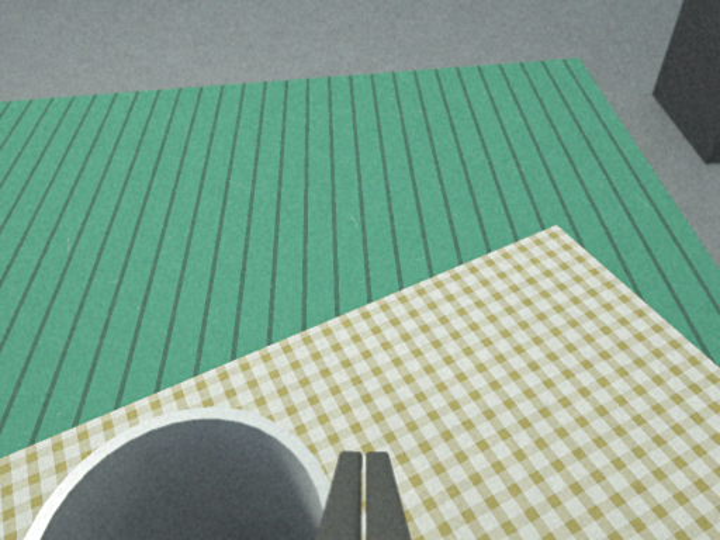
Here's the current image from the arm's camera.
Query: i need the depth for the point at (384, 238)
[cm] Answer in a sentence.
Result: From the viewpoint of this photo, the point at (384, 238) is 31.3 centimetres away.
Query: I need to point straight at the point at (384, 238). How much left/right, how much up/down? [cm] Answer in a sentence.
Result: Lining up the fingers on the point at (384, 238) means moving them 1.0 centimetres right and 1.8 centimetres up.
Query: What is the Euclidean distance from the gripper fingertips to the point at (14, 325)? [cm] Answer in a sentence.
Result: From the end effector fingertips to the point at (14, 325) it is 23.1 centimetres.
